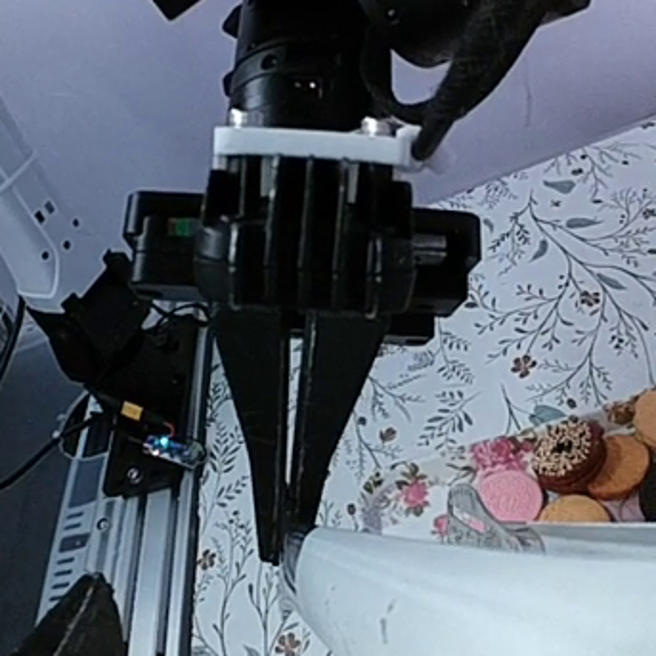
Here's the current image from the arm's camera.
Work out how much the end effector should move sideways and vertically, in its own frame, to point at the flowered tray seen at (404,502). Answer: 7.8 cm to the right / 20.5 cm down
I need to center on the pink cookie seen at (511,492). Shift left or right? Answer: Right
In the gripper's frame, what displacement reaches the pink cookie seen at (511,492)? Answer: 13.5 cm to the right / 17.7 cm down / 19.4 cm forward
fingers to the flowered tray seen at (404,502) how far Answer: 31.1 cm
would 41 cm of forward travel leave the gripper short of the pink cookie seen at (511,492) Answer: No
